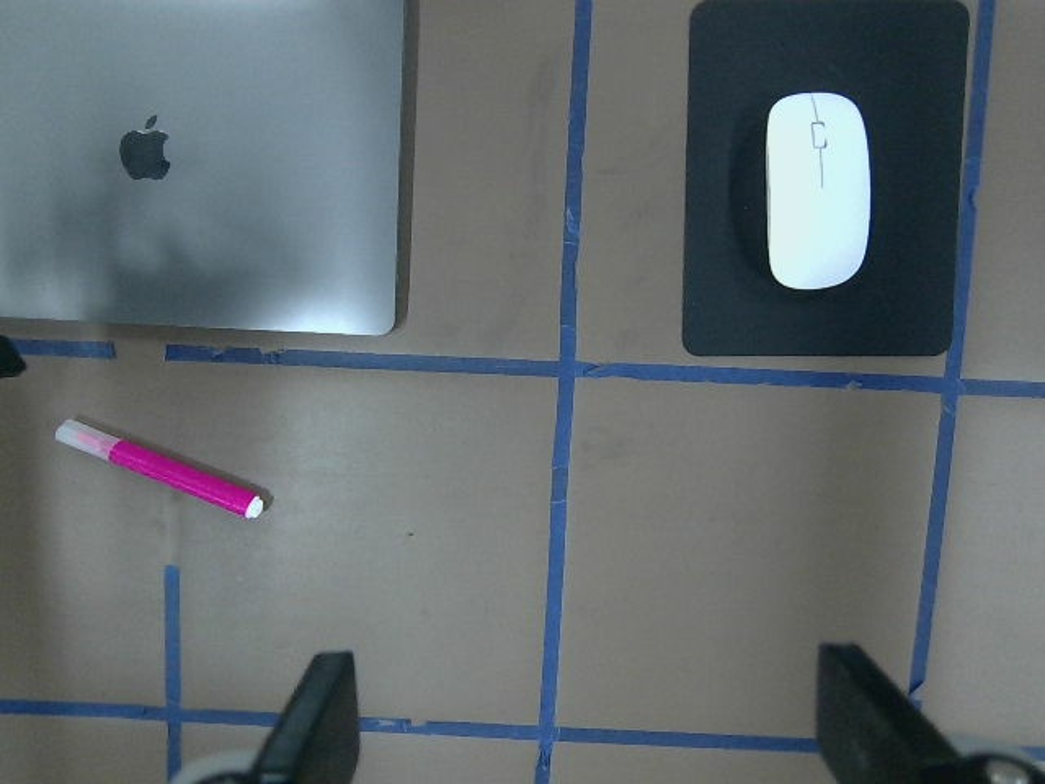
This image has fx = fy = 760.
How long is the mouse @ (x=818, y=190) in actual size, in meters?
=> 0.112 meters
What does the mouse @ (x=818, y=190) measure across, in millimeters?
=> 60 millimeters
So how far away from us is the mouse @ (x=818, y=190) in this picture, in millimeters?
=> 433 millimeters
